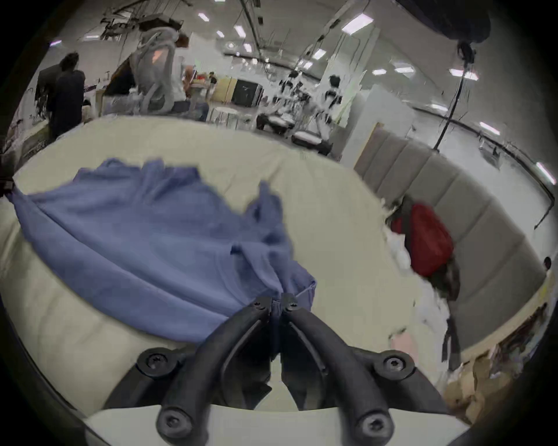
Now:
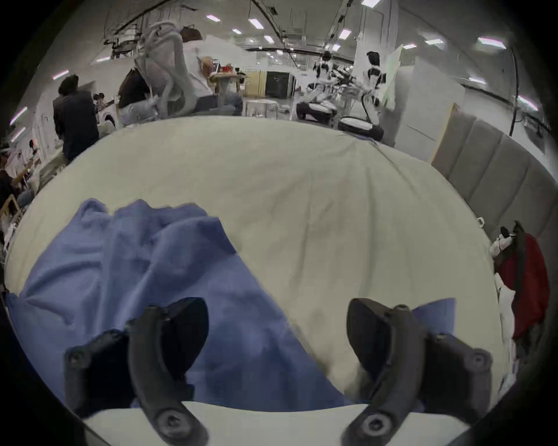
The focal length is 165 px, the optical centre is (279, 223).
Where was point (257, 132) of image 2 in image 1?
[217, 136]
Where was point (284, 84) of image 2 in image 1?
[251, 93]
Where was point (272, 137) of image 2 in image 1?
[226, 140]
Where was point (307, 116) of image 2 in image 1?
[265, 126]
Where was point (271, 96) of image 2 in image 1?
[237, 103]
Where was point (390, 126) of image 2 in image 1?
[341, 141]
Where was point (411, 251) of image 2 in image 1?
[290, 193]
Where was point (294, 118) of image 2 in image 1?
[253, 128]
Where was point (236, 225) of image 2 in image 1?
[202, 173]
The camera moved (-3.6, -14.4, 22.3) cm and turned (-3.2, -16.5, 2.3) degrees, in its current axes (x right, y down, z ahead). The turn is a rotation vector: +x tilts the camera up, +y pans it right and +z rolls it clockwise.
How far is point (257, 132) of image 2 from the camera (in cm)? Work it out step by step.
Same point in image 1: (217, 136)
Lens distortion: too large to triangulate
Depth ≈ 44.3 cm
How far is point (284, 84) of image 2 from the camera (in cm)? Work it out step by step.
Same point in image 1: (251, 93)
Lens distortion: too large to triangulate
Depth ≈ 479.0 cm
